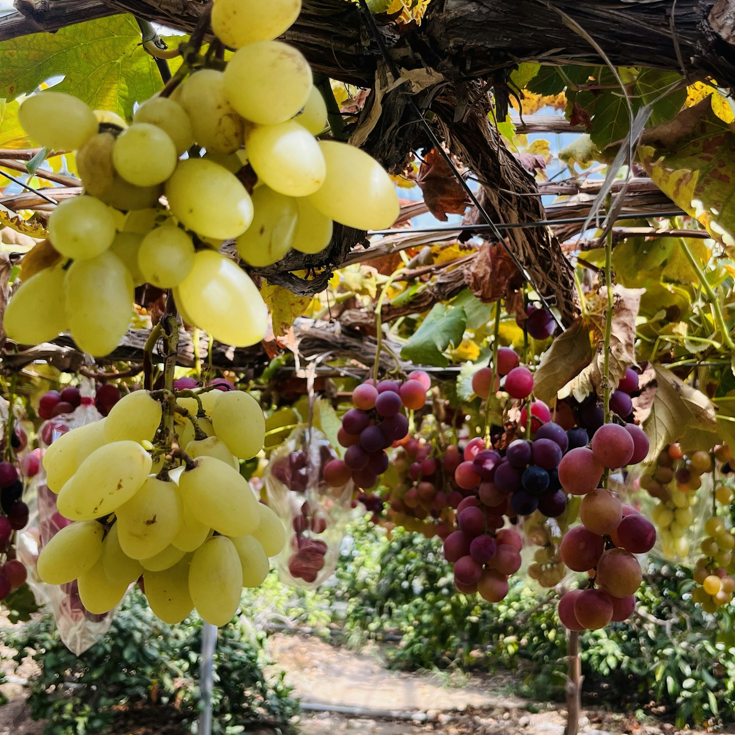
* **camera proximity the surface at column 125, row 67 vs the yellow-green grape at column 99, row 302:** The yellow-green grape at column 99, row 302
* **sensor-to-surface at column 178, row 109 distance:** 27 centimeters
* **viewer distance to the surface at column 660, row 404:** 61 centimeters
